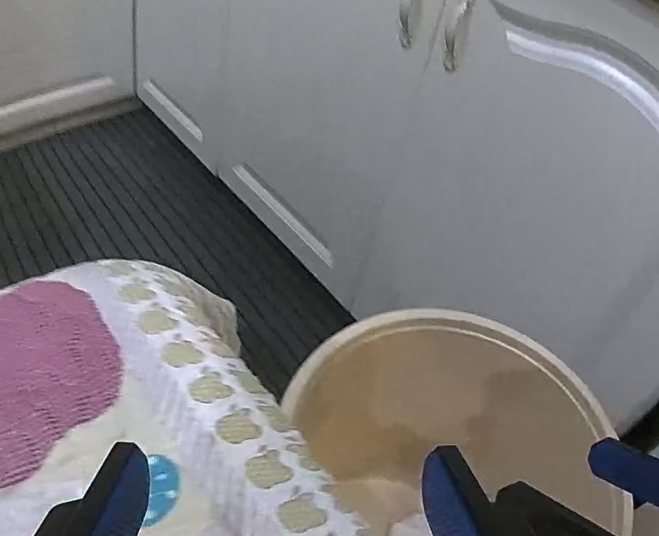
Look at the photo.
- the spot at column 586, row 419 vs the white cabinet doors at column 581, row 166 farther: the white cabinet doors at column 581, row 166
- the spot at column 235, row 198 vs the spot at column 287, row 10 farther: the spot at column 235, row 198
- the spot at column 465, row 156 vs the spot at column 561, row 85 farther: the spot at column 465, row 156
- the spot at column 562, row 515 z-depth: 152mm
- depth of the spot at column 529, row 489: 170mm
